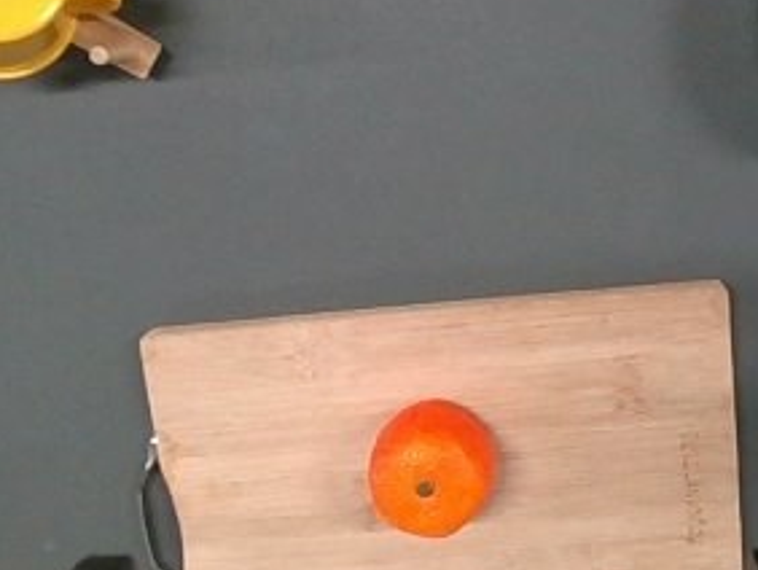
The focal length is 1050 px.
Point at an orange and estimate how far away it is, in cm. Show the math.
Pixel: (434, 466)
Opposite edges: (401, 531), (463, 408)
Size in pixels = √((463 − 401)² + (531 − 408)²) = 138 px
Physical size ≈ 7.2 cm
Depth = focal length × physical size ÷ size in pixels = 1050 × 7.2 ÷ 138 = 54.8 cm
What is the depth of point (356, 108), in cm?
57.1
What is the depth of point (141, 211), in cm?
58.3
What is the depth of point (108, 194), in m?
0.581
